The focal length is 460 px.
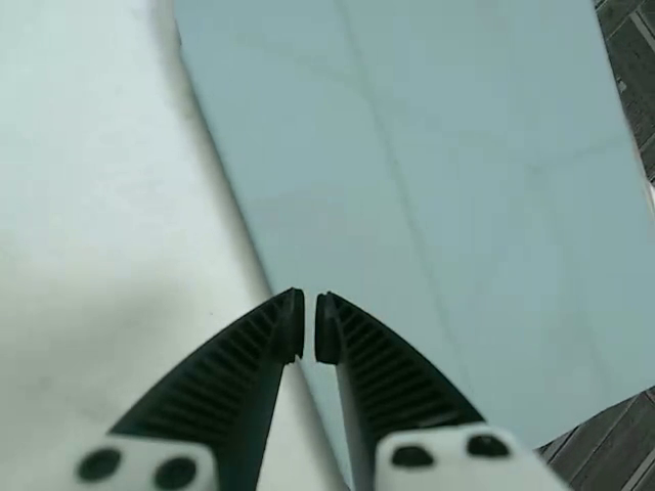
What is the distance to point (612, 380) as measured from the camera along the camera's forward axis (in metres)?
0.233

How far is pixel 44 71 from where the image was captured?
7.05 inches

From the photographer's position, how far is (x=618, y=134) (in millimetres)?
228

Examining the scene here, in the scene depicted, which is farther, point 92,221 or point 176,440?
point 92,221

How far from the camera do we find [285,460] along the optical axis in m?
0.207

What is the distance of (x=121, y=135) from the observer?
18.5cm

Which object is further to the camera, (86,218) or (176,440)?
(86,218)

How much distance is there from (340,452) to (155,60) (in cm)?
18.2

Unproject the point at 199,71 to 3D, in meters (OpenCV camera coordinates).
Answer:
(-0.049, -0.068, 0.188)

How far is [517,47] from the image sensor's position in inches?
8.47

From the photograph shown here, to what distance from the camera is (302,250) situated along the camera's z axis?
0.198m

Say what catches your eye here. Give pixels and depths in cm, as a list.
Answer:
- floor [636,80]: 111.8 cm

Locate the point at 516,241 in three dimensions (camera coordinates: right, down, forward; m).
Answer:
(0.092, 0.001, 0.220)

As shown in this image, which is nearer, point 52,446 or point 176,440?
point 176,440

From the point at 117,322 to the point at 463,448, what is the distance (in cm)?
15.4

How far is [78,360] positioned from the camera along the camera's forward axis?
188mm

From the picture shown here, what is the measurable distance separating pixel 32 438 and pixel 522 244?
0.227 m

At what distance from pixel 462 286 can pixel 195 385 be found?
150 mm
